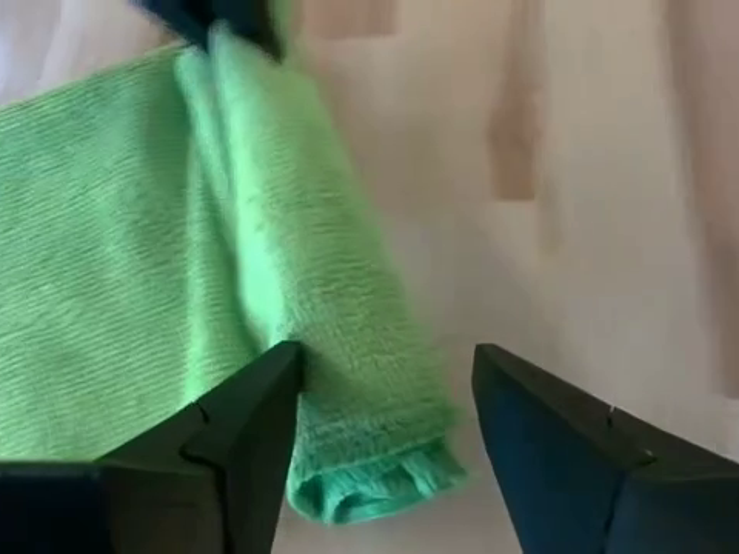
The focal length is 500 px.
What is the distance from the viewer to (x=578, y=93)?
16.7cm

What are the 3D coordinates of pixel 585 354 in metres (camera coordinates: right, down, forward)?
(0.060, 0.022, 0.141)

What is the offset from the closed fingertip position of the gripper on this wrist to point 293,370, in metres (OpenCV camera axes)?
(-0.021, -0.002, -0.014)

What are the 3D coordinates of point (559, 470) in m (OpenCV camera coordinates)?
(0.028, 0.028, 0.073)

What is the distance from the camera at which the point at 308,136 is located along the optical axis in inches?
5.29

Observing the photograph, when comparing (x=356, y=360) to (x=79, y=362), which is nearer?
(x=356, y=360)

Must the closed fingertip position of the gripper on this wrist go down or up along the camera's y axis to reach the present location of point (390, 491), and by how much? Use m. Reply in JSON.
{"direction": "down", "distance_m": 0.029}

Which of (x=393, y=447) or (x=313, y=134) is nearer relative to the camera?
(x=393, y=447)

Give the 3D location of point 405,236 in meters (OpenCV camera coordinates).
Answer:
(0.011, -0.013, 0.155)

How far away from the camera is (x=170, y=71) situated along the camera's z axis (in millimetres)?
169

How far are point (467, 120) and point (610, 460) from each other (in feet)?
0.419

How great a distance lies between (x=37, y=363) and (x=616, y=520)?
6.12 inches

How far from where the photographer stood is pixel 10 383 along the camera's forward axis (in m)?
0.144

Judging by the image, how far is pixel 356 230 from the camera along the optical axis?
0.406ft

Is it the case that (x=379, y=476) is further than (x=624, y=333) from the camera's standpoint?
No

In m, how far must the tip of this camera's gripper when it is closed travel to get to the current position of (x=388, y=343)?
0.006

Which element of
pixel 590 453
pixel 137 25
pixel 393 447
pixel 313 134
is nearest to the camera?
pixel 590 453

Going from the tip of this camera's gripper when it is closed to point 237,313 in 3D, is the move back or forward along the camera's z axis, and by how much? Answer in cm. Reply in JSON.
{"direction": "forward", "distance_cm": 3.2}

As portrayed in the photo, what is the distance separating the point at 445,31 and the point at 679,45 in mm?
78

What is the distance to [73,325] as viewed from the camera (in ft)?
0.485

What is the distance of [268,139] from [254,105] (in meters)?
0.013

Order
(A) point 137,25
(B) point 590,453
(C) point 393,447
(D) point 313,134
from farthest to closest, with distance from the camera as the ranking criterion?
(A) point 137,25
(D) point 313,134
(C) point 393,447
(B) point 590,453

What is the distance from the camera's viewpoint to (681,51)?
16.9 centimetres

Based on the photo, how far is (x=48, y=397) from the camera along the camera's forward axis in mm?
143

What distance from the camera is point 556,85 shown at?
16.8 centimetres

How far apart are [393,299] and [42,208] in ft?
0.405

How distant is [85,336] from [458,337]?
111 mm
